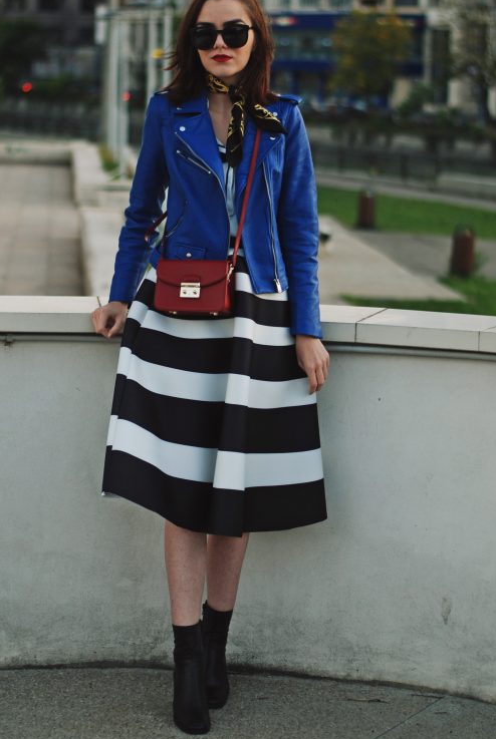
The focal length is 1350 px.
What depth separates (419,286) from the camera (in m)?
13.5

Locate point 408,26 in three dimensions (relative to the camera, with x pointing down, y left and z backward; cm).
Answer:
(-1780, -830, -6978)

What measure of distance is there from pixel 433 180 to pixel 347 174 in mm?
5704

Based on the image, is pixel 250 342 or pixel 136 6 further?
pixel 136 6

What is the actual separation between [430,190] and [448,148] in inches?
770

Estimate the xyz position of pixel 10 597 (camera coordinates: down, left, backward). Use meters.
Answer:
(0.59, 0.61, -3.47)

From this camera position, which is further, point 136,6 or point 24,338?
point 136,6

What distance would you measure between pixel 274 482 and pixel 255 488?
0.05 metres

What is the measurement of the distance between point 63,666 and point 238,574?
0.57 m

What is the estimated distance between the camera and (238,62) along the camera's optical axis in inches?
124

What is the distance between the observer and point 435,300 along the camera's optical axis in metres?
12.7

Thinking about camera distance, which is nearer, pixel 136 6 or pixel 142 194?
pixel 142 194

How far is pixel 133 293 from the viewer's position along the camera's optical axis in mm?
3283

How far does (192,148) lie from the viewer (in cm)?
310

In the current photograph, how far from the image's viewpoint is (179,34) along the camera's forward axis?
10.2 feet

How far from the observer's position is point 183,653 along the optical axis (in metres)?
3.23

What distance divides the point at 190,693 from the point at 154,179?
1.23m

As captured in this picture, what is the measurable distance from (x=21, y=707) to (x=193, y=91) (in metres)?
1.54

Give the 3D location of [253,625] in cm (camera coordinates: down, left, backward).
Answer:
(67, -1, -354)

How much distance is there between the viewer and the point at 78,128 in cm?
6046

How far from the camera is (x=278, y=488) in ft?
10.6
